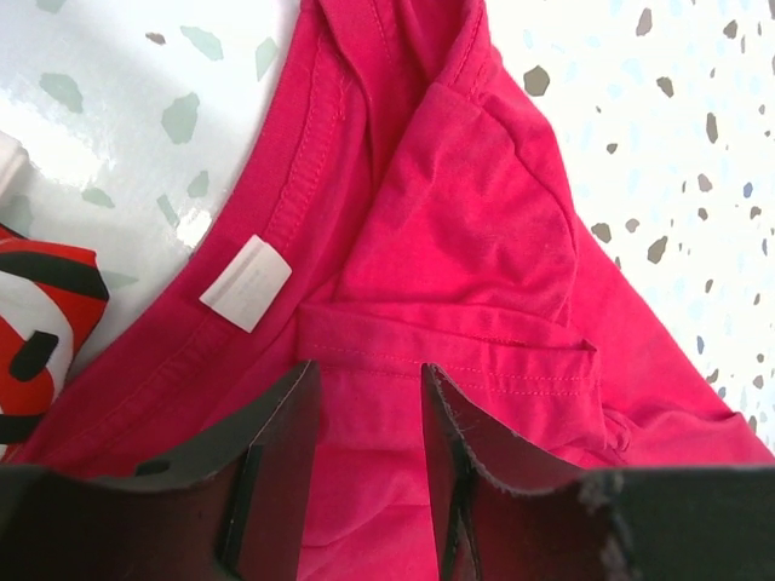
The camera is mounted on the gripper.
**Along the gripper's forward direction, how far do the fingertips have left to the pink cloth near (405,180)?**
6 cm along the approach axis.

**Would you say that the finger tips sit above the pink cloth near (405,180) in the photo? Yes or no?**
No.

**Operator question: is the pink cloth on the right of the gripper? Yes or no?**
yes

